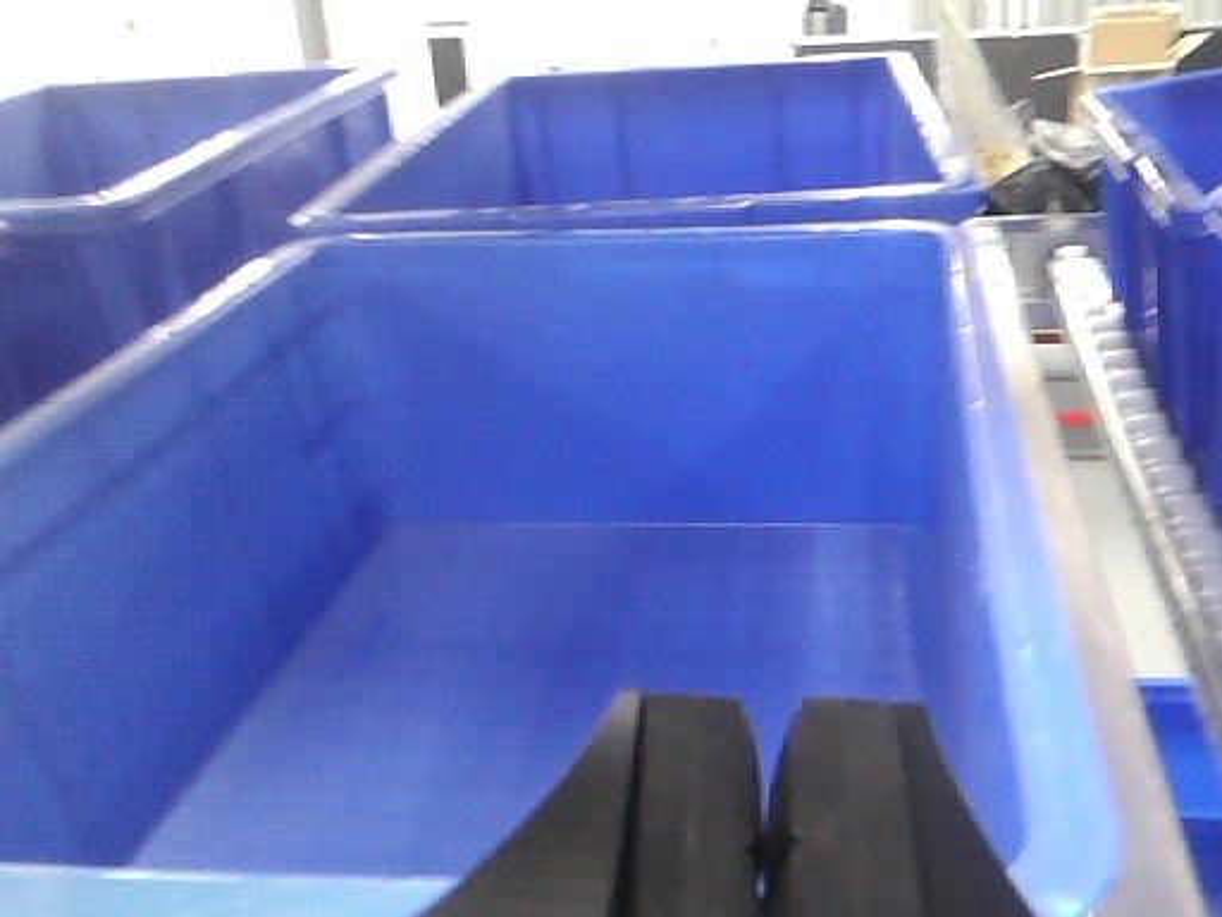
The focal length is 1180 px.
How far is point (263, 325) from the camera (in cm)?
51.8
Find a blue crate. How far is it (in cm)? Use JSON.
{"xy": [798, 142], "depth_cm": 101.4}
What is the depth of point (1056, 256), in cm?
106.6
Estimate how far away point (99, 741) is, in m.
0.419
